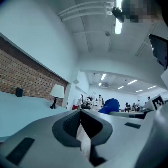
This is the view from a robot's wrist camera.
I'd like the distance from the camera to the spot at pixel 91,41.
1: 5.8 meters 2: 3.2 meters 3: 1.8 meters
3
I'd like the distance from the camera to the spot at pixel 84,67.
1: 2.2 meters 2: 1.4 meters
1
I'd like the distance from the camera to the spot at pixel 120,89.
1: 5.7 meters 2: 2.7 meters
1
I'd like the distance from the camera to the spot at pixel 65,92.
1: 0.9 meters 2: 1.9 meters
2
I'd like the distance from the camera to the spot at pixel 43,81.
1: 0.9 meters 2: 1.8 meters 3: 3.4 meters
1
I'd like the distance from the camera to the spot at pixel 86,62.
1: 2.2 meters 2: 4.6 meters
1
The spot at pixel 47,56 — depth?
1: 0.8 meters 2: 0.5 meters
1
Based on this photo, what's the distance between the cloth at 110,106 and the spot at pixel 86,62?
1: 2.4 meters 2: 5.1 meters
1
